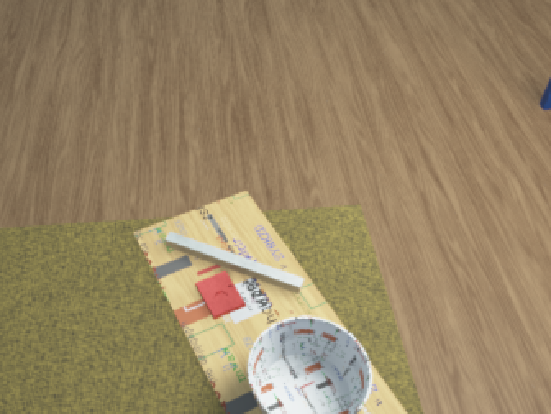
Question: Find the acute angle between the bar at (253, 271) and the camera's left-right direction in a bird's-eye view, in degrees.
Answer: 22 deg

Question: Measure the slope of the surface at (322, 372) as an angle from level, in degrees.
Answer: 0 deg

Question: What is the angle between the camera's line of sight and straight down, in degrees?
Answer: 43 deg

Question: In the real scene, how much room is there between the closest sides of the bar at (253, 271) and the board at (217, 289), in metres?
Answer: 0.011 m

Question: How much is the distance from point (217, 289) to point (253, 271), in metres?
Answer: 0.070 m

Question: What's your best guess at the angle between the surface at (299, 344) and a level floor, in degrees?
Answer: 76 deg

